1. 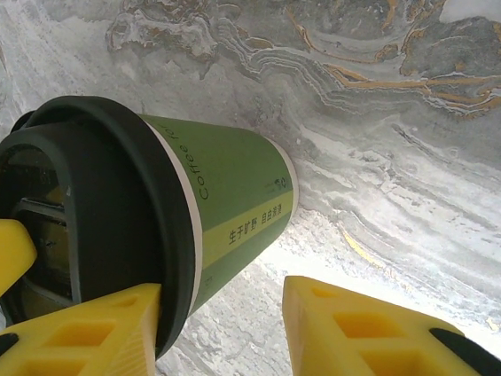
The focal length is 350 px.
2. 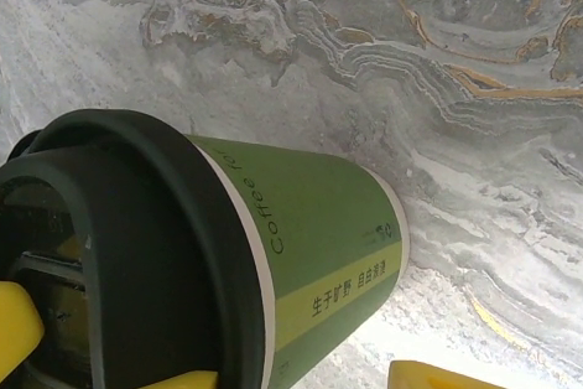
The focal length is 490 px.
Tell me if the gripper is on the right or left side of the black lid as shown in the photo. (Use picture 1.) Right
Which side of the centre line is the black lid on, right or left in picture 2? Left
